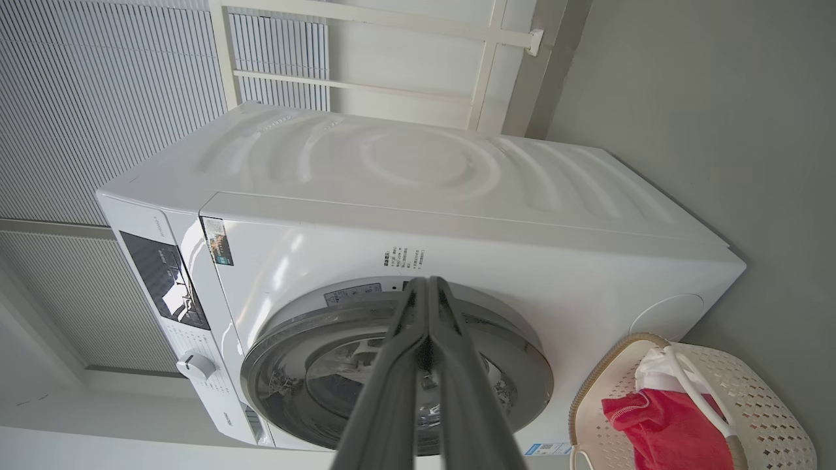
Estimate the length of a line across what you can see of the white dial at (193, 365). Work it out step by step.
Real span ≈ 5.6 cm
Edges: (180, 359), (211, 374)
Span in pixels = √((211 - 180)² + (374 - 359)²) = 34 px
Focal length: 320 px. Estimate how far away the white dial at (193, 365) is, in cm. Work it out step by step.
Depth = focal length · real span / span in pixels = 320 · 5.6 / 34 = 52.7 cm
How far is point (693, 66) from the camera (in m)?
0.531
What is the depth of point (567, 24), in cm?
90.2
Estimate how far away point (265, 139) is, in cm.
54.4
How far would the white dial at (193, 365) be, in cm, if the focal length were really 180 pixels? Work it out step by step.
Depth = focal length · real span / span in pixels = 180 · 5.6 / 34 = 29.6 cm
